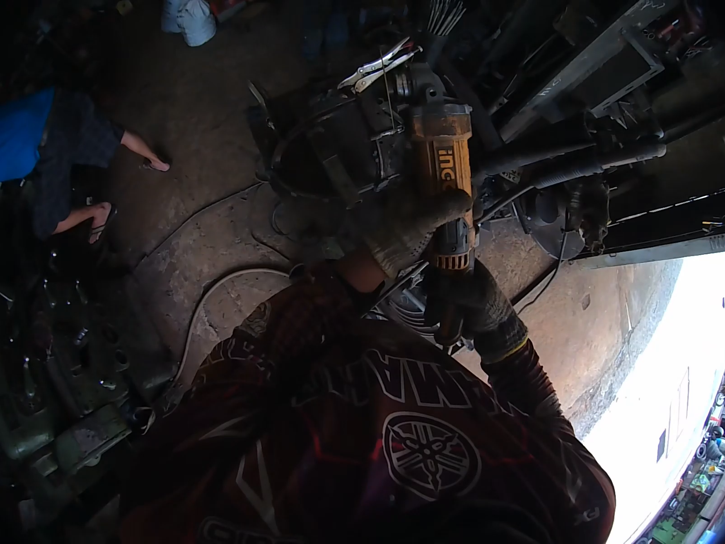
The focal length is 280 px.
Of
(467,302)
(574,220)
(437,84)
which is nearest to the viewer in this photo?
(437,84)

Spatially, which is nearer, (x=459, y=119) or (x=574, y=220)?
(x=459, y=119)

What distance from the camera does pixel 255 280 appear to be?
136.9 centimetres

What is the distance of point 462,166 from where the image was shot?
0.878 feet

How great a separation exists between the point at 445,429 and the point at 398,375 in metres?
0.08

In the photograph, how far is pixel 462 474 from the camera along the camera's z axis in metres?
0.17

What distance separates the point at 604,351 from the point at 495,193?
2362mm

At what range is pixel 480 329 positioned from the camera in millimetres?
338

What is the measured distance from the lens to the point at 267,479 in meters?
0.13

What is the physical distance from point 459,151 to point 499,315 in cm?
20.5

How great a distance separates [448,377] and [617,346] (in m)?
2.92

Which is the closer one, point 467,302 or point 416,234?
point 416,234

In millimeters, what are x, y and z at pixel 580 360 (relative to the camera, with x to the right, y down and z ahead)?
(1742, 692, 1643)

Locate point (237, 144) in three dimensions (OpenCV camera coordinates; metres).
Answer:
(-0.793, -0.816, 1.516)

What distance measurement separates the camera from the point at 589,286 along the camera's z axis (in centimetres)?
153.8

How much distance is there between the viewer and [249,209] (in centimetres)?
140.6

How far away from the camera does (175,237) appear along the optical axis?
1379mm

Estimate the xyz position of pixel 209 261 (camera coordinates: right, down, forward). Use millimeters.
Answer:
(-835, -60, 1364)

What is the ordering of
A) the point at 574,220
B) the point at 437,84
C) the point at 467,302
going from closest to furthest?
1. the point at 437,84
2. the point at 467,302
3. the point at 574,220

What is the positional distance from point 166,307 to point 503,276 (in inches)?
77.10

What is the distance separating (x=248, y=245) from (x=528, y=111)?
4.436ft

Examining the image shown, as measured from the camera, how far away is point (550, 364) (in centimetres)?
157.5

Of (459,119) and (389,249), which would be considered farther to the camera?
(389,249)
